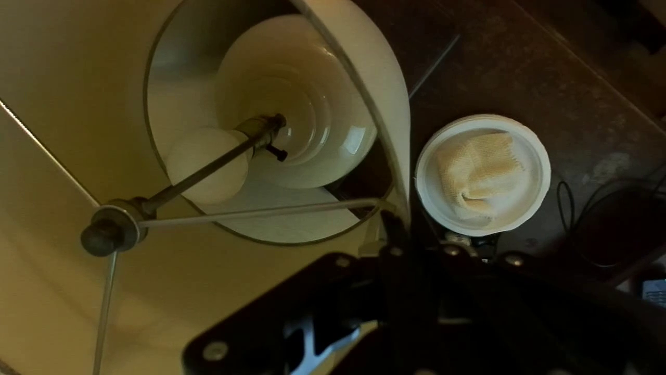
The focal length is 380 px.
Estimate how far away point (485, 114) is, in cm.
73.9
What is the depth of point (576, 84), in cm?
70.0
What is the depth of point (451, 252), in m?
0.128
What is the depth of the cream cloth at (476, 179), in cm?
74.6
